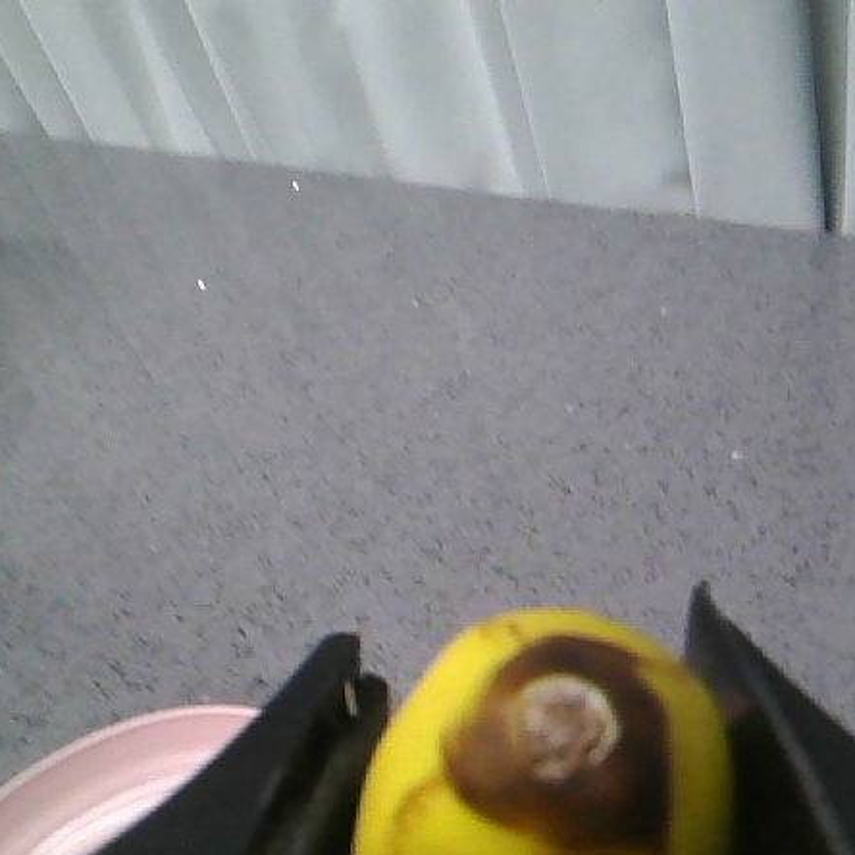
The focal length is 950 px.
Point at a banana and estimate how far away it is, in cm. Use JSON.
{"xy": [549, 778], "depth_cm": 7.7}
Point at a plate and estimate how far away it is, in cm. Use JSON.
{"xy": [87, 790], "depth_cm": 37.5}
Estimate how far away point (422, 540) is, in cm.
45.5
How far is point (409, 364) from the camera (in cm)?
56.5
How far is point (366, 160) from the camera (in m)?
0.76
